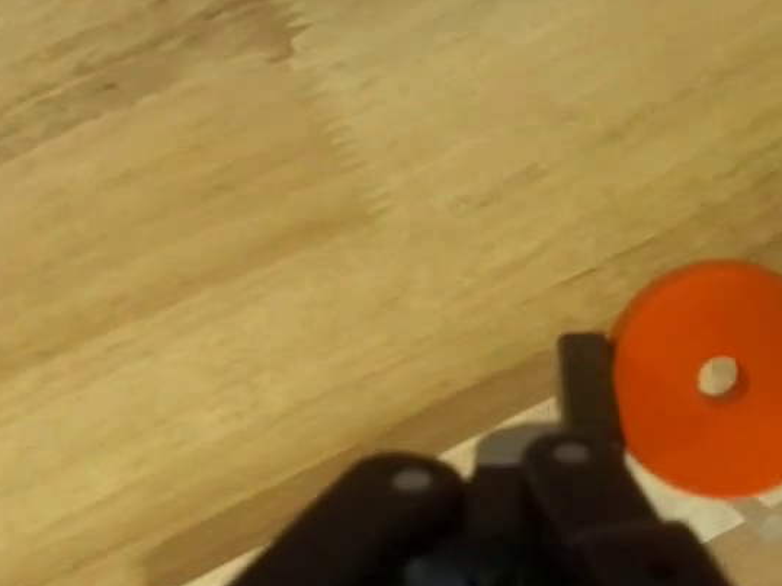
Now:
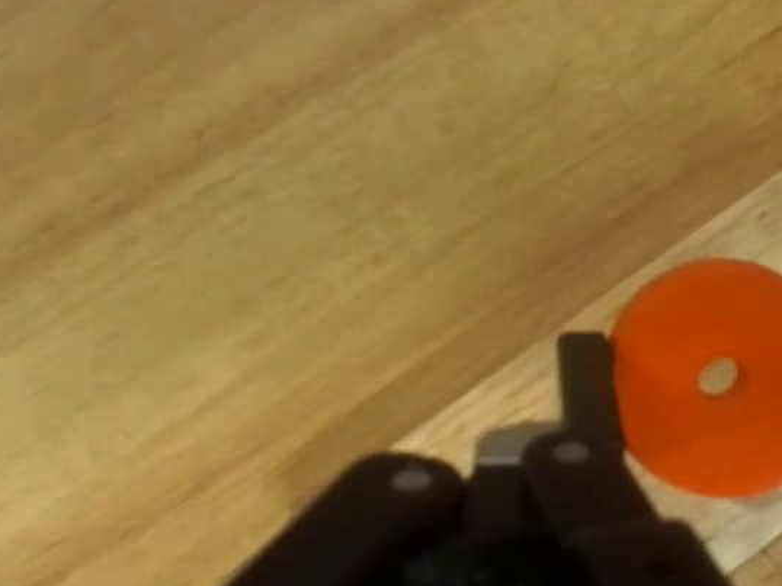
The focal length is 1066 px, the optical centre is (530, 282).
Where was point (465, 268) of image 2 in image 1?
[304, 429]
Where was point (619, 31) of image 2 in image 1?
[452, 265]
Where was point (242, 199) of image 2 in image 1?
[141, 357]
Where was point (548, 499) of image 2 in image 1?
on the gripper
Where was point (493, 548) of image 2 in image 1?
on the gripper
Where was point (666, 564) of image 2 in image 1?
on the gripper
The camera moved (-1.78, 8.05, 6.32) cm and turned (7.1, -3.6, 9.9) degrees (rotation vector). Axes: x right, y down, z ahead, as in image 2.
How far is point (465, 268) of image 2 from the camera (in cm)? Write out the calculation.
In image 1: (304, 429)
Lens distortion: small
Without the rotation = (304, 429) rotated by (-7.1, 3.6, -9.9) degrees = (408, 596)
Disparity in y = 596 − 268 = 328 px
Pixels from centre = 596 − 282 = 314 px
Depth = (focal length × move down − pixels from centre × move ahead) ÷ disparity = (1066 × 8.05 − 314 × 6.32) ÷ 328 = (8581.3 − 1984.48) ÷ 328 = 6596.82 ÷ 328 = 20.1 cm
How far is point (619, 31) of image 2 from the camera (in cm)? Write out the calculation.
In image 1: (452, 265)
Lens distortion: small
Without the rotation = (452, 265) rotated by (-7.1, 3.6, -9.9) degrees = (528, 405)
Disparity in y = 405 − 31 = 374 px
Pixels from centre = 405 − 282 = 123 px
Depth = (focal length × move down − pixels from centre × move ahead) ÷ disparity = (1066 × 8.05 − 123 × 6.32) ÷ 374 = (8581.3 − 777.36) ÷ 374 = 7803.94 ÷ 374 = 20.9 cm
